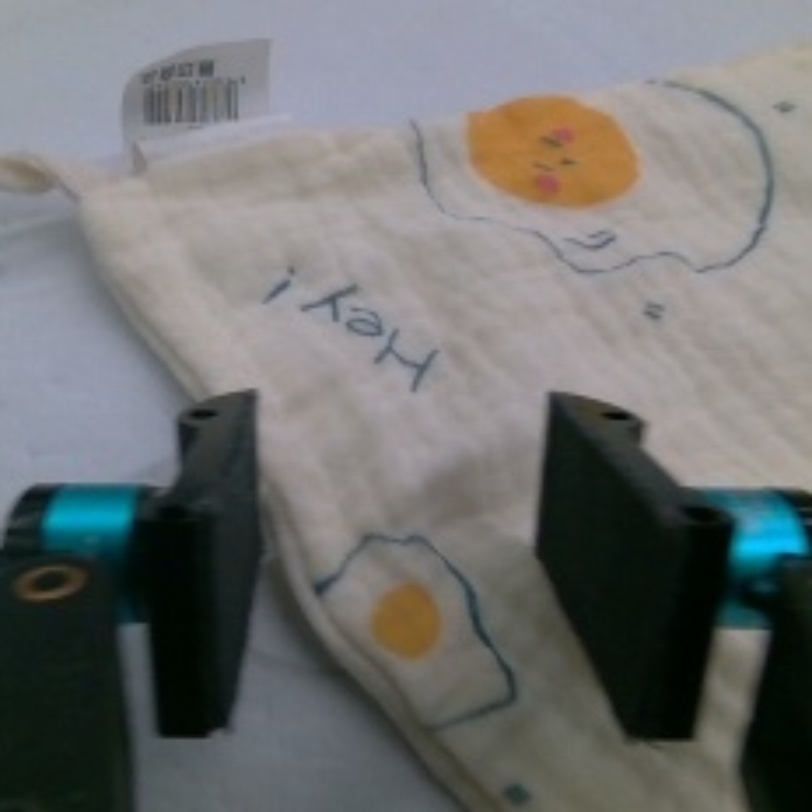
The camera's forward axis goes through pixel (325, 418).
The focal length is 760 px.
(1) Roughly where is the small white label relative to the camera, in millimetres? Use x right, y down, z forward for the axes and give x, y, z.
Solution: (-24, -64, 147)
